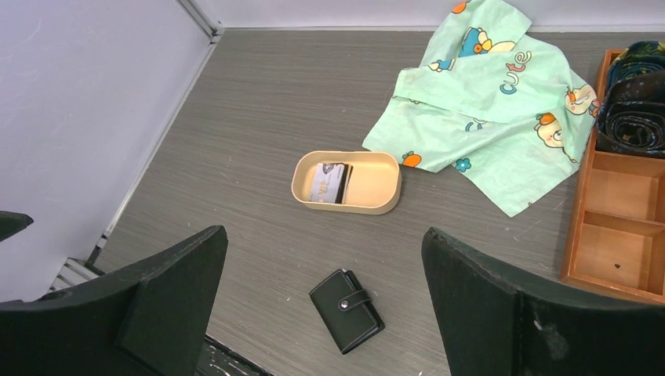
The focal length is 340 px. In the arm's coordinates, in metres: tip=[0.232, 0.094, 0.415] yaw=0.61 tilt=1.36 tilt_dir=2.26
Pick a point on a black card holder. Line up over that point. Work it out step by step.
Black card holder: pixel (340, 298)
Going straight down, the gripper lands at: (423, 322)
Gap right in the image ≈ -0.118 m
Gap up in the image ≈ 0.039 m
Image right, in the arm's axes = (cos(yaw), sin(yaw)) = (cos(0.61), sin(0.61)) = (0.820, 0.573)
Image up, in the arm's axes = (-sin(yaw), cos(yaw)) = (-0.573, 0.820)
Move = gap right · image right + gap up · image up = -0.118 · (0.820, 0.573) + 0.039 · (-0.573, 0.820) = (-0.119, -0.036) m
Target = tip + move = (0.232, 0.094) + (-0.119, -0.036) = (0.113, 0.058) m
Length of the move = √((-0.119)² + (-0.036)²) = 0.124 m
Lined up before moving (within 0.02 m)? 0.124 ≥ 0.02, so no
